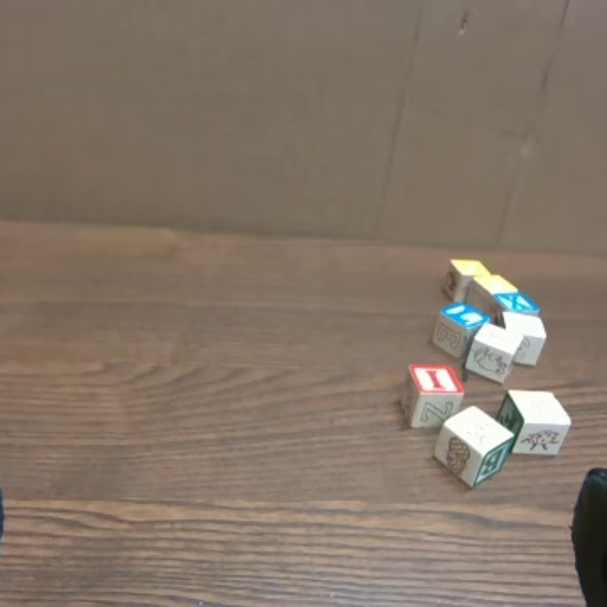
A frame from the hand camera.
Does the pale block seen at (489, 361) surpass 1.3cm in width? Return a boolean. True
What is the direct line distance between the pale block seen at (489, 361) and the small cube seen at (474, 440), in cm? 11.2
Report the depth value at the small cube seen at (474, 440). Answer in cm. 31.4
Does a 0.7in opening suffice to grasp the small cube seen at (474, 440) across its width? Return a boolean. False
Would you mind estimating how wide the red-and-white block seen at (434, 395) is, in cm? 3.8
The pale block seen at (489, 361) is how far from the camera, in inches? 16.1
